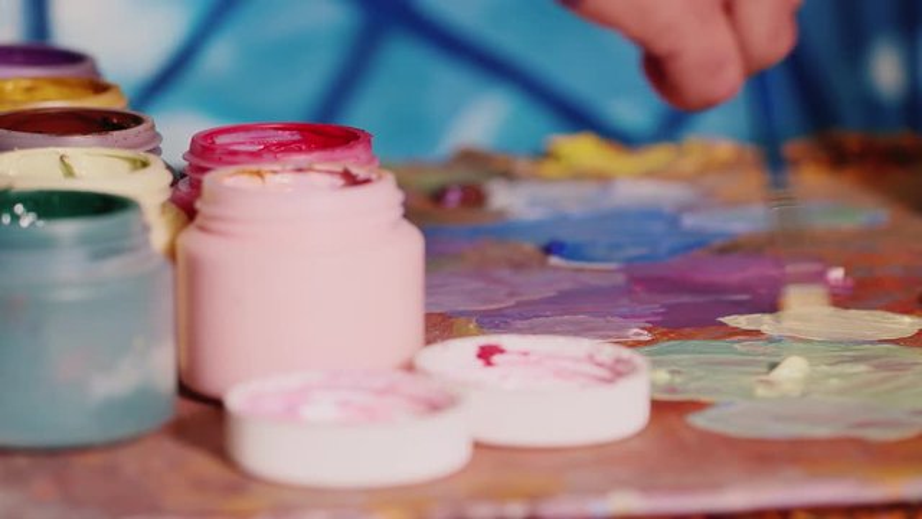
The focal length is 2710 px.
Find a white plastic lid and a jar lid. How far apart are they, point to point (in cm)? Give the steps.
White plastic lid: pixel (543, 387), depth ≈ 45.4 cm
Jar lid: pixel (346, 428), depth ≈ 41.6 cm
Offset across the image ≈ 3.2 cm
Depth offset = 45.4 − 41.6 = 3.8 cm
Straight-line distance = √(offset across the image² + depth offset²) = √(3.2² + 3.8²) = 5.0 cm
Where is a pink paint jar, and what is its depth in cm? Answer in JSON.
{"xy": [296, 274], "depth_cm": 44.8}
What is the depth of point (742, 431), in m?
0.446
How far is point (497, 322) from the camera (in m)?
0.518
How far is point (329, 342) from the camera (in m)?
0.453
